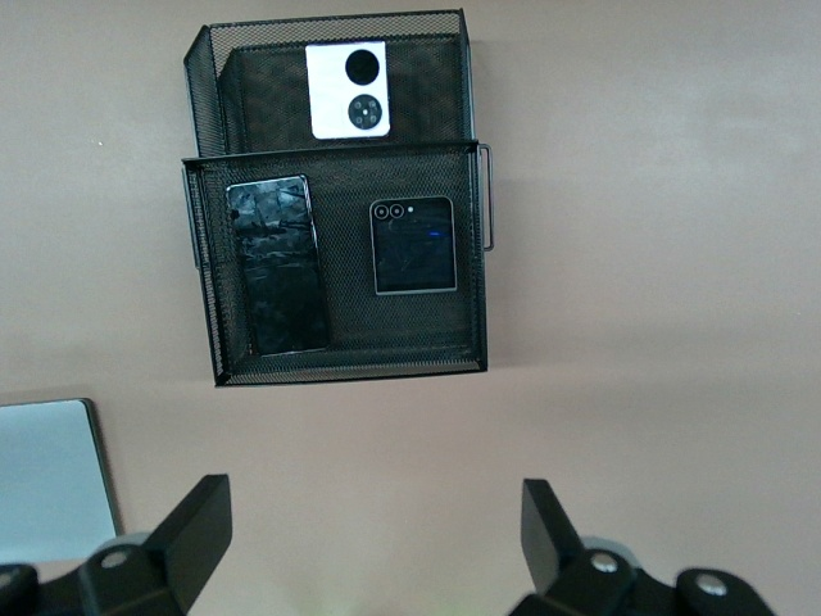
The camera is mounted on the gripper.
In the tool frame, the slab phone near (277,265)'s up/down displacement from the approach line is 6.7 centimeters up.
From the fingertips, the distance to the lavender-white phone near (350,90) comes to 41.0 centimeters.
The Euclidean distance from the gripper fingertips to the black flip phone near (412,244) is 29.0 centimeters.
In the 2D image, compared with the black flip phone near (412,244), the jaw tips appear lower.
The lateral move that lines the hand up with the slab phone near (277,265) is 10.8 centimeters to the left.
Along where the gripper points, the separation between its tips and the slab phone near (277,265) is 28.9 centimeters.
